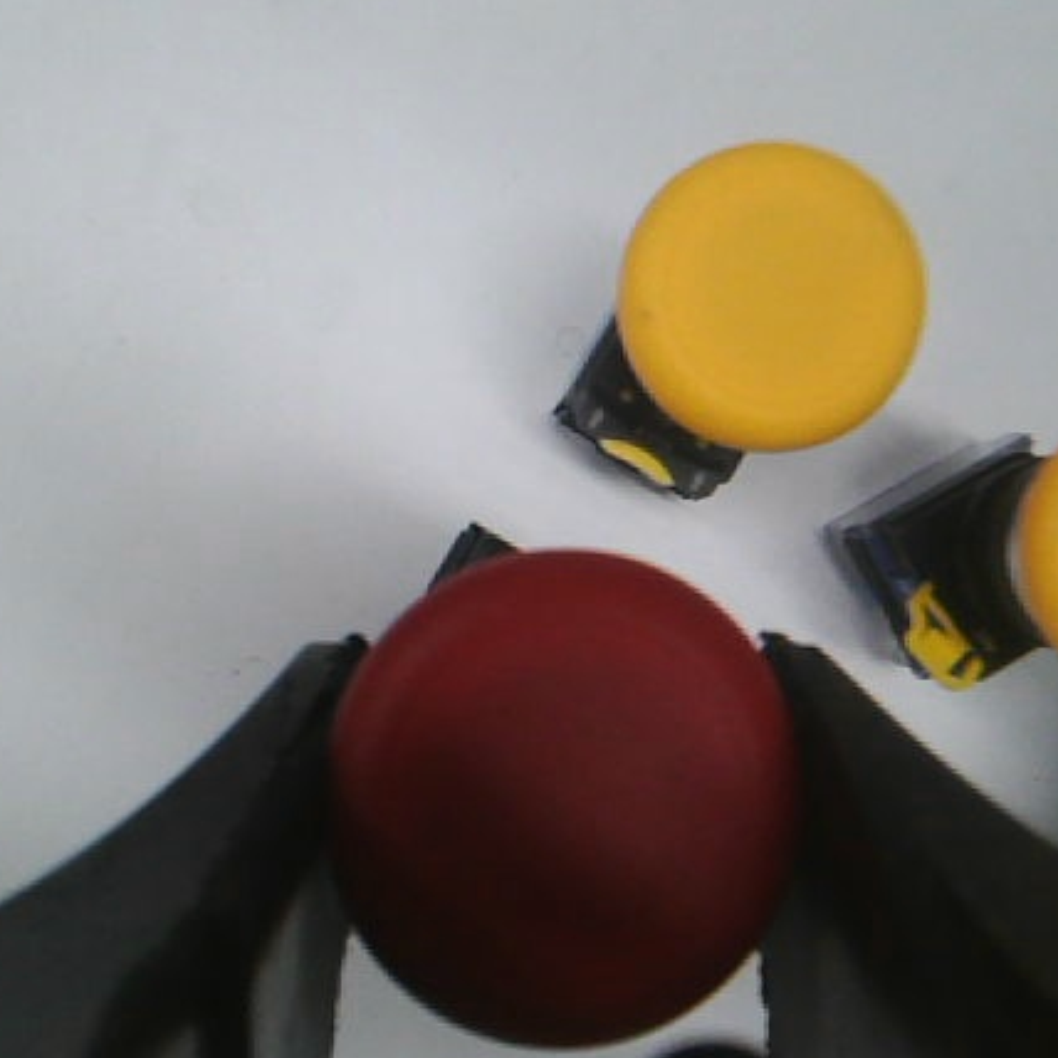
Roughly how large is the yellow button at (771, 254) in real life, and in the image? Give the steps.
Actual span ≈ 3.8 cm
Opposite edges: (771, 144), (771, 448)
Span in the image = 448 − 144 = 304 px
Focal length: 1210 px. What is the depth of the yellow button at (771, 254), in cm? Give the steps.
Distance from the camera = focal length × actual span / span in the image = 1210 × 3.8 / 304 = 15.1 cm
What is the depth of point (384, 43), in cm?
22.3
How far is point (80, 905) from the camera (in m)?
0.07
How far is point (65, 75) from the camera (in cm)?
21.6
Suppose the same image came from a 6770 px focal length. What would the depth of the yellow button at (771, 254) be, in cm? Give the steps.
Distance from the camera = focal length × actual span / span in the image = 6770 × 3.8 / 304 = 84.6 cm
